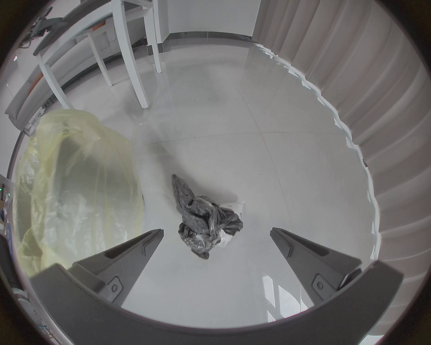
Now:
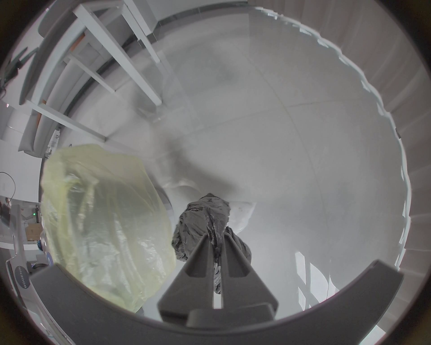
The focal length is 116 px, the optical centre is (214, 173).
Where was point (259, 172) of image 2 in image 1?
[231, 183]
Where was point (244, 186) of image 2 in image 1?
[216, 195]
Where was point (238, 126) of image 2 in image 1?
[217, 141]
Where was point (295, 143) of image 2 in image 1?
[265, 163]
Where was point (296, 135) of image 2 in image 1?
[267, 156]
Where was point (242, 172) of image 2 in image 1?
[215, 182]
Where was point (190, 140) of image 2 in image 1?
[171, 147]
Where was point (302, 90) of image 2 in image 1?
[278, 120]
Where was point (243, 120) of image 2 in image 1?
[222, 137]
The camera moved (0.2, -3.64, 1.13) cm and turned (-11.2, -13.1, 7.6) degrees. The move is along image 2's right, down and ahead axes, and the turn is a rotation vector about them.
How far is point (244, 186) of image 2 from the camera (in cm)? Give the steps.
In image 1: (216, 195)
Lens distortion: small
Corrected for the turn = (216, 195) rotated by (11.2, 13.1, -7.6) degrees = (244, 170)
Parallax in y = 170 - 186 = -16 px
Pixels from centre = 170 - 173 = -3 px
Depth = (focal length · move down - pixels from centre · move ahead) / parallax = (116 · (-3.64) - (-3) · 1.13) / (-16) = (-422.24 - (-3.39)) / (-16) = -418.85 / (-16) = 26.2 cm
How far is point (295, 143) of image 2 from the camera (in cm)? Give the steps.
In image 1: (265, 163)
Lens distortion: too large to triangulate
Depth ≈ 25.6 cm
